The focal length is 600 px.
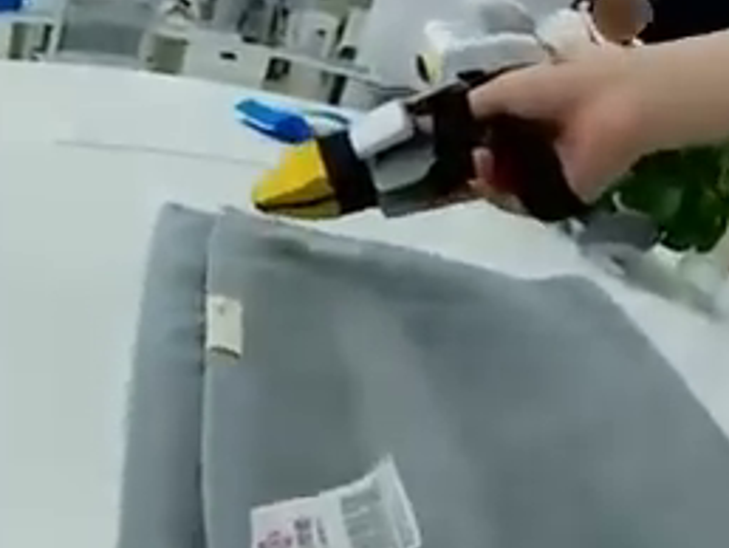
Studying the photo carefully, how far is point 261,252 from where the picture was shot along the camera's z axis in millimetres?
337

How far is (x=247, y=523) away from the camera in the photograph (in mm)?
156

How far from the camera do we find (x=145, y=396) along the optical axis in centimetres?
20.1

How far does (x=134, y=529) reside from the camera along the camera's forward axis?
0.147 metres

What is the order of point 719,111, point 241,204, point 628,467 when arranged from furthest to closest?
point 241,204 → point 628,467 → point 719,111

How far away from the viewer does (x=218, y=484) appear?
16.7cm

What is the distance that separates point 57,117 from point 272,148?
237 mm

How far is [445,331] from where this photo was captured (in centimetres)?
33.4

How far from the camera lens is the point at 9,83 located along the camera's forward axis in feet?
2.230

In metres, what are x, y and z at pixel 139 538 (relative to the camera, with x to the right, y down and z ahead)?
(-0.062, 0.071, 0.145)

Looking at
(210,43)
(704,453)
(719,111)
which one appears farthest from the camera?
(210,43)

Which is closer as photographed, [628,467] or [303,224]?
[628,467]

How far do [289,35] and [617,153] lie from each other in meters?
3.746

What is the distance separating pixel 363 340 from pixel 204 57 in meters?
2.739

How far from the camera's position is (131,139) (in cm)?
52.8

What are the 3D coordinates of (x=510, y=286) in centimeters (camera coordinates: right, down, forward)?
(11.0, 0.7, 44.9)

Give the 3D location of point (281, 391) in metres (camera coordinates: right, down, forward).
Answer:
(-0.032, 0.044, 0.223)

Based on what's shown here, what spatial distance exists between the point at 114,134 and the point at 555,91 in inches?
16.44

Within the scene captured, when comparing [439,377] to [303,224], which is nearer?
[439,377]

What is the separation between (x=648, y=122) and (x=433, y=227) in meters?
0.319

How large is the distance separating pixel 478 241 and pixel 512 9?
0.282m

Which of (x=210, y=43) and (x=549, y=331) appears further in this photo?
(x=210, y=43)

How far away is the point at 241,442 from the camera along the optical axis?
18.8 cm
